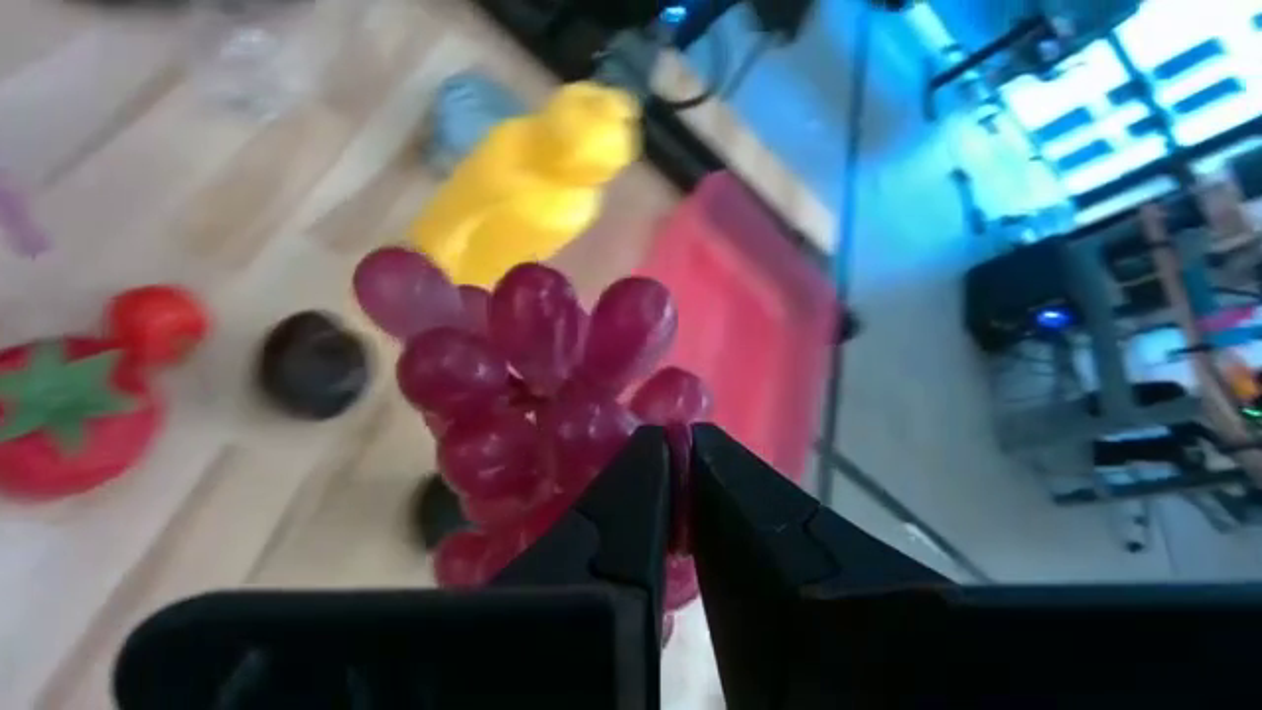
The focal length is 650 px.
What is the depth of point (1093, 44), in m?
3.95
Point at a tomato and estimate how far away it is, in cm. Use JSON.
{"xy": [154, 314], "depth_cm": 29.5}
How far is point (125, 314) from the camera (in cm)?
29.1
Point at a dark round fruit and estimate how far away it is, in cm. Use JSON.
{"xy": [312, 361], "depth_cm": 31.7}
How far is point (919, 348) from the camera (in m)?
2.93
